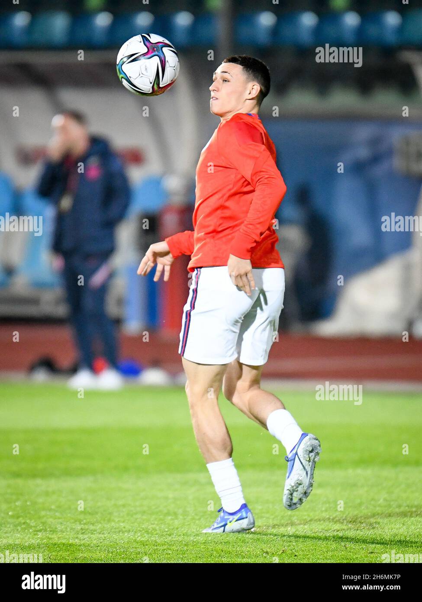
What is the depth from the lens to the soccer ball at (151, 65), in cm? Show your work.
Edge pixels: (115, 65), (179, 65)
Actual span across the view ≈ 30.2 cm
Span in pixels = 179 − 115 = 64 px
Focal length ≈ 1000 px
Distance = focal length × actual span ÷ span in pixels = 1000 × 30.2 ÷ 64 = 471.9 cm
